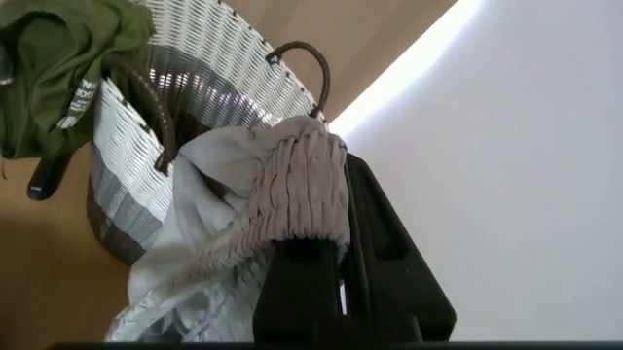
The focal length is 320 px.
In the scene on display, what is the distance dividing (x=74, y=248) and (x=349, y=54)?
808 millimetres

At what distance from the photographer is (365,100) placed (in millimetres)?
931

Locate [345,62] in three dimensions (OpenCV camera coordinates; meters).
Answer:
(0.105, -0.324, 0.909)

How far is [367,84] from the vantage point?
0.916m

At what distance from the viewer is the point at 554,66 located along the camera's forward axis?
0.553m

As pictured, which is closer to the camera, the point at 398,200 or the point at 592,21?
the point at 592,21

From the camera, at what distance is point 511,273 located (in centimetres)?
55.6

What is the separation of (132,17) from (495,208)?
2.202ft

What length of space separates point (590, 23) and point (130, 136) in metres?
0.736

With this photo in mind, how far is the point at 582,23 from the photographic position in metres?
0.534

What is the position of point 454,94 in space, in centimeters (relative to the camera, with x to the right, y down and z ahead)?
(32.5, -18.1, 70.4)

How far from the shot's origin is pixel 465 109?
677 millimetres

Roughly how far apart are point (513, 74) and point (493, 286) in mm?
404

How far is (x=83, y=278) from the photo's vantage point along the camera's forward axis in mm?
646

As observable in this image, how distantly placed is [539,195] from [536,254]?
0.100 meters

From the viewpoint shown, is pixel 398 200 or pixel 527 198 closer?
pixel 527 198

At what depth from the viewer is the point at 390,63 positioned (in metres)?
0.855

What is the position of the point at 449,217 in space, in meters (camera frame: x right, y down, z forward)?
(0.299, 0.088, 0.672)

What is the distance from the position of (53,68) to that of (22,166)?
41.0 cm

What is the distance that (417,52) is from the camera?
799 millimetres
